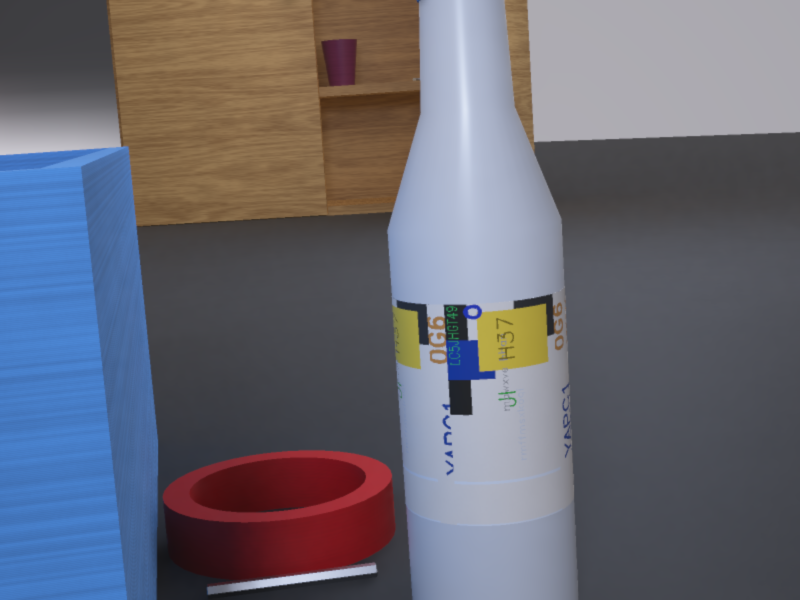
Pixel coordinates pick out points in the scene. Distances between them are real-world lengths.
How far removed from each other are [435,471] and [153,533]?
148 mm

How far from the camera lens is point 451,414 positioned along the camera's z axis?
390mm

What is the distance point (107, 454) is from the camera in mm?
278

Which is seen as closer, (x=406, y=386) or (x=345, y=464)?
(x=406, y=386)

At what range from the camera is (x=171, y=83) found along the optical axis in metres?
2.21

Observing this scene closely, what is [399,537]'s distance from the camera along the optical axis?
19.76 inches

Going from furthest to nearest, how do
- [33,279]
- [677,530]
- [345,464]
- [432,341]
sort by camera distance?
[345,464] > [677,530] > [432,341] > [33,279]

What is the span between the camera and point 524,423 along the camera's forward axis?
39.0cm

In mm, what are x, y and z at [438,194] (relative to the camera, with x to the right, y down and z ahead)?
(13, -34, 384)

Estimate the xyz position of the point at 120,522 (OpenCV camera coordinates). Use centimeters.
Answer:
(-6.8, 5.4, 28.6)

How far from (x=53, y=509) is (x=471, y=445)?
154 mm

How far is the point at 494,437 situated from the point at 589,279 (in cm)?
83.4

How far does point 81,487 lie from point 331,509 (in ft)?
0.66

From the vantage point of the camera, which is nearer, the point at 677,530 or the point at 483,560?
the point at 483,560

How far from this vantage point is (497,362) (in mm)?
385

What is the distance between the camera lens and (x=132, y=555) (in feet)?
1.06

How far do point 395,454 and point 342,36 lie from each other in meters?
1.83

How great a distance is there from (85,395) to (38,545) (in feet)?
0.12

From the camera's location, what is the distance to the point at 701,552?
18.24 inches

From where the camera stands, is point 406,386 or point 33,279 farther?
point 406,386

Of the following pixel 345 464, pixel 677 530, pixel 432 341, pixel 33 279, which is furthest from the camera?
pixel 345 464

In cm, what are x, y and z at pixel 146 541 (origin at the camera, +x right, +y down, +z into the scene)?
(-8.9, 8.5, 41.5)

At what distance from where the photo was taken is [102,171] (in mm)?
358
